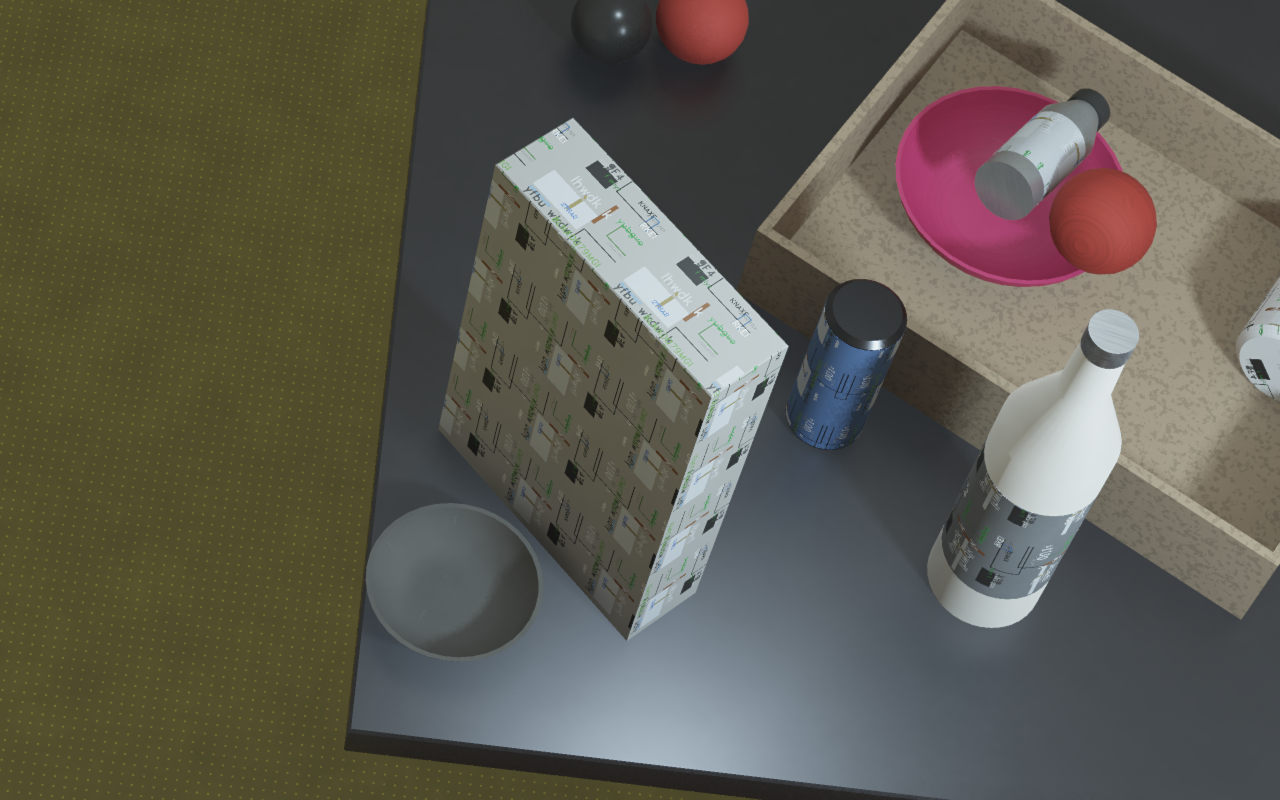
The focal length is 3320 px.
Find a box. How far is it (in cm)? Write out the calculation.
Position in the image: (605, 377)
Endpoints: (480, 237), (724, 512)
Apparent size = sqrt((724 - 480)^2 + (512 - 237)^2) = 368 px
Actual size ≈ 22.5 cm
Depth = focal length * actual size / apparent size = 3320 * 22.5 / 368 = 203.0 cm
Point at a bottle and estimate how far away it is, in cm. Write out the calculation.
Position in the image: (1033, 482)
Endpoints: (988, 435), (1096, 496)
Apparent size = sqrt((1096 - 988)^2 + (496 - 435)^2) = 124 px
Actual size ≈ 7.5 cm
Depth = focal length * actual size / apparent size = 3320 * 7.5 / 124 = 200.8 cm
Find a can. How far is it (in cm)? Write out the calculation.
Position in the image: (846, 363)
Endpoints: (807, 349), (883, 379)
Apparent size = sqrt((883 - 807)^2 + (379 - 349)^2) = 82 px
Actual size ≈ 5.2 cm
Depth = focal length * actual size / apparent size = 3320 * 5.2 / 82 = 210.5 cm
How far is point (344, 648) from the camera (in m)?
3.10
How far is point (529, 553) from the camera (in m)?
2.08
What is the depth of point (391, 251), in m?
3.33
